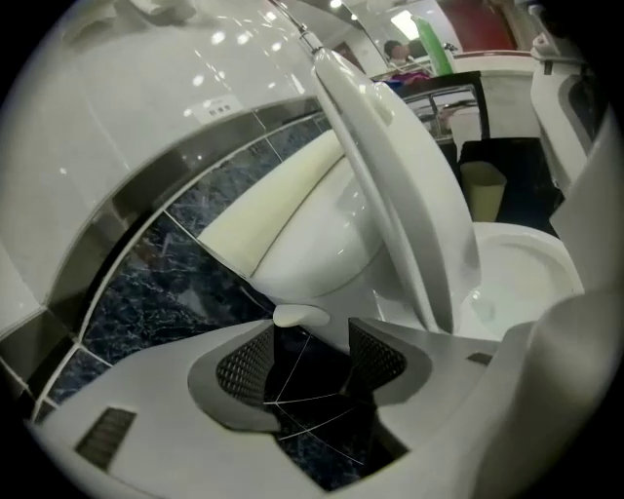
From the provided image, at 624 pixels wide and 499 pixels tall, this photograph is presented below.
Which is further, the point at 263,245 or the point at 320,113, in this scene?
the point at 320,113

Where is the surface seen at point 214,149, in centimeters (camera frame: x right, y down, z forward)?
(-15.3, -15.8, 18.3)

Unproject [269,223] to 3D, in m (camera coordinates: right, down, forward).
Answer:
(-0.055, -0.033, 0.189)

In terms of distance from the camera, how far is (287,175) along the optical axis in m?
0.225

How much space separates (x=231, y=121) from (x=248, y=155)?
0.242ft

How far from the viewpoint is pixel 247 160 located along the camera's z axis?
0.227m

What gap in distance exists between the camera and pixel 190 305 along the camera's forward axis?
0.544 feet

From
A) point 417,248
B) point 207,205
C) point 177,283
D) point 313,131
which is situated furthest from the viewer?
point 313,131

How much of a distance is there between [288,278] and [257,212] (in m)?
0.098

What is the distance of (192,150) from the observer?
0.157 meters

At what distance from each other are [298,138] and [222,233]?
315 mm

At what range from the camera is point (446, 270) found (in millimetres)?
70

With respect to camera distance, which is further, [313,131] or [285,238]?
[313,131]

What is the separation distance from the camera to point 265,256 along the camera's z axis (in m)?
0.177

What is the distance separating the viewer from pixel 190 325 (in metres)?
0.163

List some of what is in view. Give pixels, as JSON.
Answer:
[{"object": "bowl", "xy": [517, 264]}]

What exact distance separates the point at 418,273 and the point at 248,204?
0.666ft

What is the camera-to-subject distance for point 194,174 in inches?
6.53
